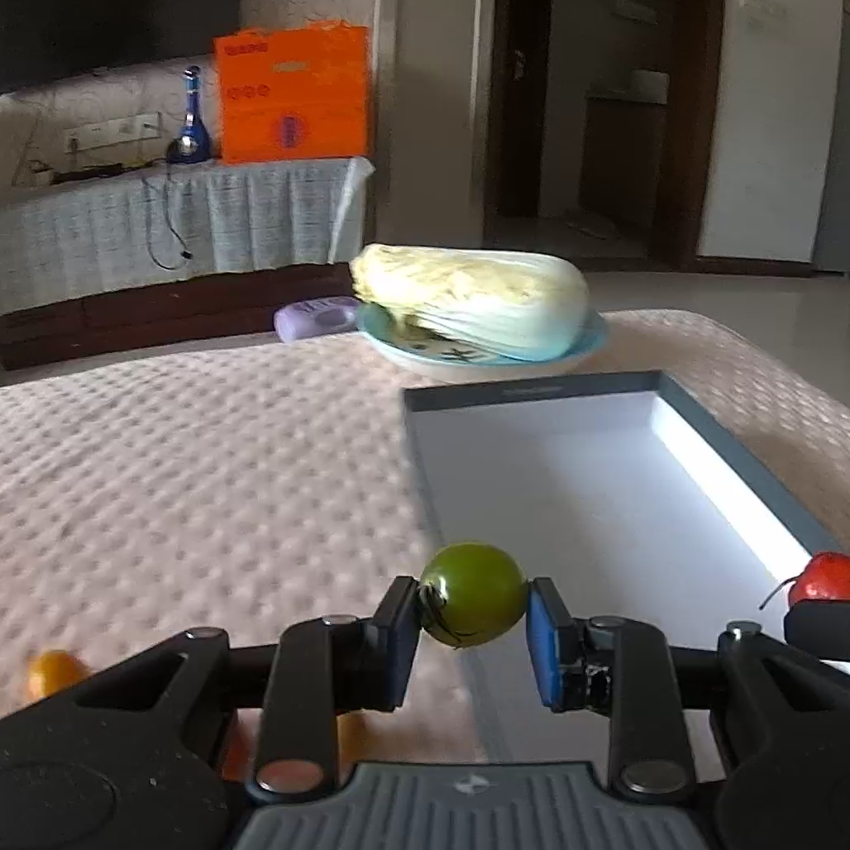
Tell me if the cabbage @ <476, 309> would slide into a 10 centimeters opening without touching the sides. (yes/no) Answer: Yes
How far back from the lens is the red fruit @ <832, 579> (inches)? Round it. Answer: The depth is 7 inches.
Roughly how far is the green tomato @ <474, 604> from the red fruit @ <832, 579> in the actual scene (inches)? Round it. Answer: The distance is about 5 inches.
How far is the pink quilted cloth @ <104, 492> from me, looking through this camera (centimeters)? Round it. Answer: That's 33 centimeters.
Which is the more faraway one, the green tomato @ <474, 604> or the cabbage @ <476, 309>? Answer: The cabbage is farther.
